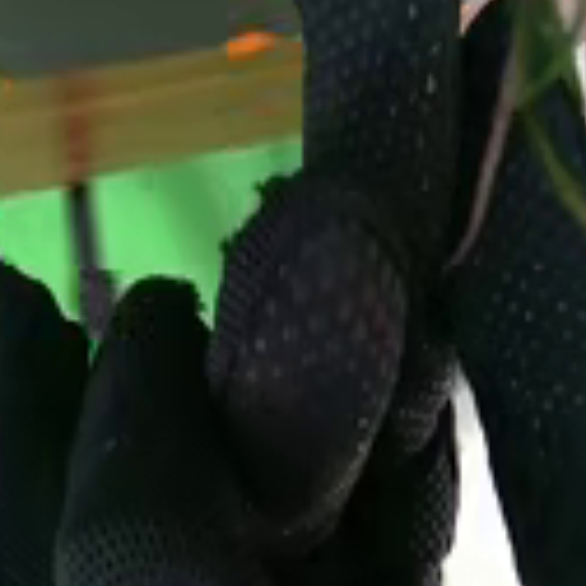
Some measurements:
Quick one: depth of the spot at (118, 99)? around 31.2 cm
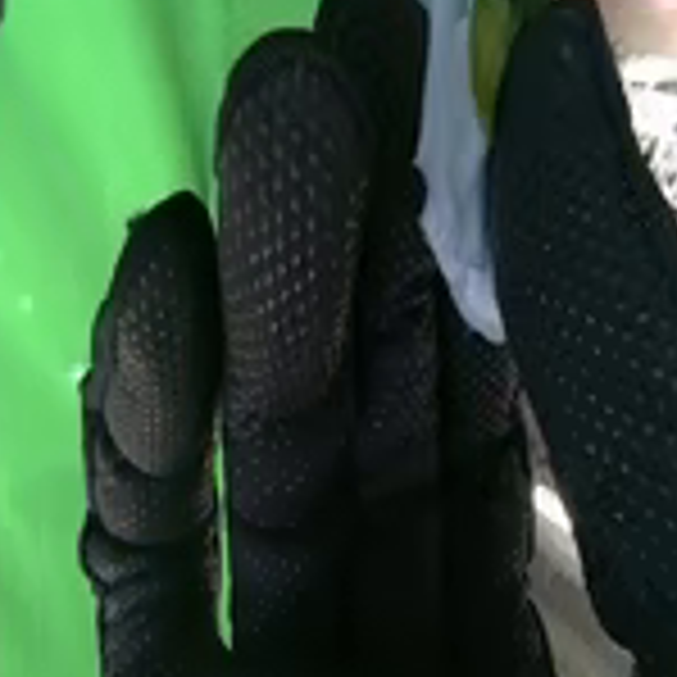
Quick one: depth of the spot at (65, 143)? around 103.0 cm
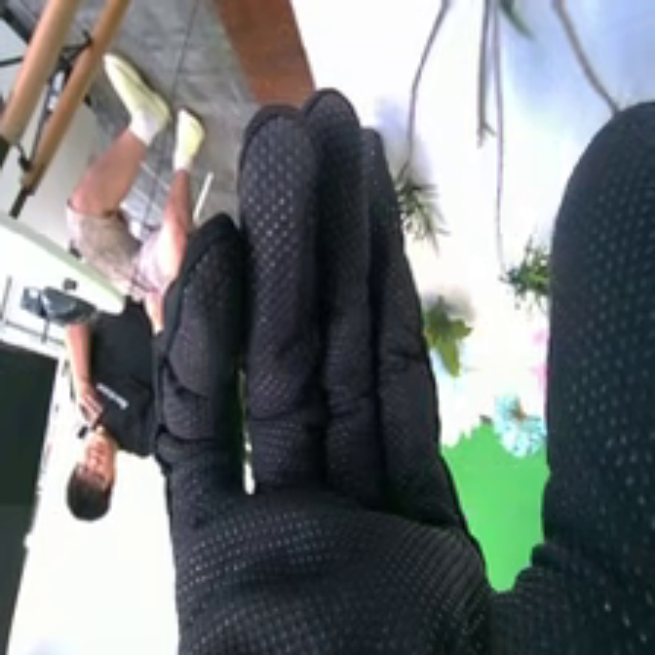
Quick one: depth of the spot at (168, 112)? around 153.2 cm
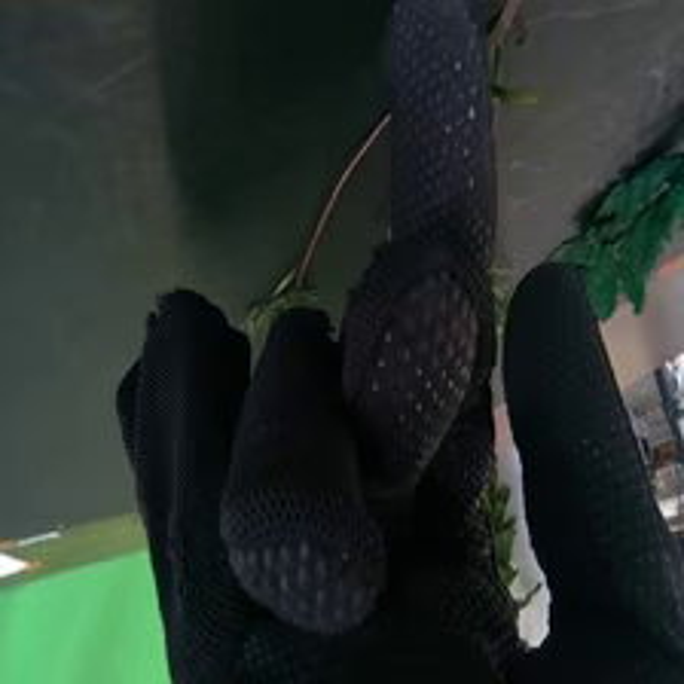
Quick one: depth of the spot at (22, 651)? around 95.1 cm
